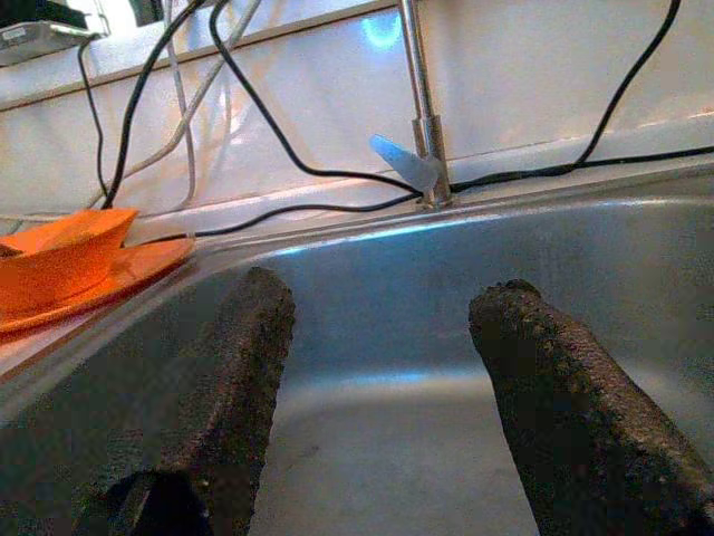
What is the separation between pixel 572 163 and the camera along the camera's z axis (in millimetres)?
440

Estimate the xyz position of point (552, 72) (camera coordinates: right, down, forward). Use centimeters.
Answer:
(19.2, -18.8, 43.4)

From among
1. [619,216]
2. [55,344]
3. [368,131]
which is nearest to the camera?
[55,344]

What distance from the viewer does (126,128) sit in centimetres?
43.7

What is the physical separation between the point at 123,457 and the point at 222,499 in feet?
0.05

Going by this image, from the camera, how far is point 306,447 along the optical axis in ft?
1.35

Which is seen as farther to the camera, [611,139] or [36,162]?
[36,162]

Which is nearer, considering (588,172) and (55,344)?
(55,344)

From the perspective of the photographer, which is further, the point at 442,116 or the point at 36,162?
the point at 36,162

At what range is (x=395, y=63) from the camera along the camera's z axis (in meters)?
0.45

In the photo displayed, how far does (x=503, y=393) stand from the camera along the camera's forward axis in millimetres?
92

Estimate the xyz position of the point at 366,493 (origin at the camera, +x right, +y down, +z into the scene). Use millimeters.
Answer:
(8, 184, 357)

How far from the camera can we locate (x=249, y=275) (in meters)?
0.10

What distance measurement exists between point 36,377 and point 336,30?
0.39 m

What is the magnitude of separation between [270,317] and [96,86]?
0.54 metres

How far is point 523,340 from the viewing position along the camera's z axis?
0.08m

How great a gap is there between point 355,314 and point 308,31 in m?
0.29

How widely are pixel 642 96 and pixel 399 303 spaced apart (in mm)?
309

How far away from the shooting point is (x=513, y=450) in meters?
0.09

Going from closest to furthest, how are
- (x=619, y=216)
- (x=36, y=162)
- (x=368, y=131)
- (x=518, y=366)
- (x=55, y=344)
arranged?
(x=518, y=366) < (x=55, y=344) < (x=619, y=216) < (x=368, y=131) < (x=36, y=162)

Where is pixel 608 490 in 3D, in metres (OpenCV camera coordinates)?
(0.035, 0.031, 0.061)

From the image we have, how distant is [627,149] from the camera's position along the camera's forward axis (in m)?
0.44

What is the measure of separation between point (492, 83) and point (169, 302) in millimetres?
370
